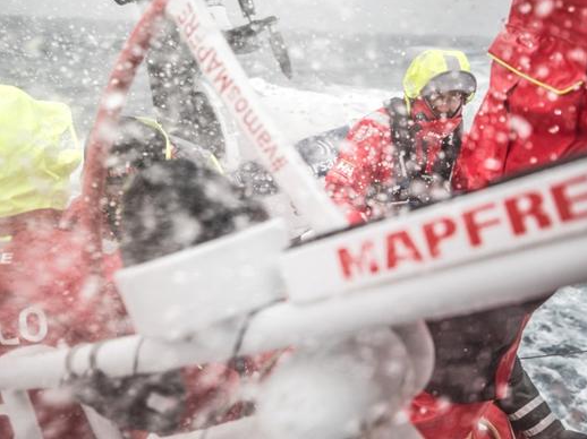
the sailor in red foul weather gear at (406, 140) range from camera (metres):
2.08
